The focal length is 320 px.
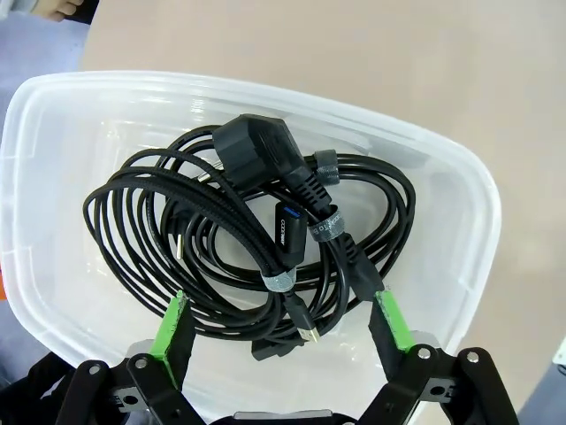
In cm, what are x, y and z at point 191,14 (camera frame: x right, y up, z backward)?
(-8.4, 19.0, -24.9)

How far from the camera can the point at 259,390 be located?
22.8 centimetres

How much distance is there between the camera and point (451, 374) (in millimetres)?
87

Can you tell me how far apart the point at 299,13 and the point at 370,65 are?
75mm

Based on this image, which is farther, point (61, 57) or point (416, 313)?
point (61, 57)

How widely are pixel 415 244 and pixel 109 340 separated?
0.265 m

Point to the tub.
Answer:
(460, 222)

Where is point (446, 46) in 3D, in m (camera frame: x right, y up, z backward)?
(0.136, 0.142, -0.214)

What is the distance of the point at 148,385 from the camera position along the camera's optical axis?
80 mm

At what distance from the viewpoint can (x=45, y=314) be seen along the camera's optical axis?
0.216 meters

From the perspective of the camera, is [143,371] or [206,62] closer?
[143,371]

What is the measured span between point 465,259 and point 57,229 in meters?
0.319

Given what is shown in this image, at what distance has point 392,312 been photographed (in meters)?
0.119

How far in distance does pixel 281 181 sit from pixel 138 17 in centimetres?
25.3

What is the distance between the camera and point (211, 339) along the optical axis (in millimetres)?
264

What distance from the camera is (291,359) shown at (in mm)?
258

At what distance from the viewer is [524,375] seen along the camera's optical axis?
0.245 meters
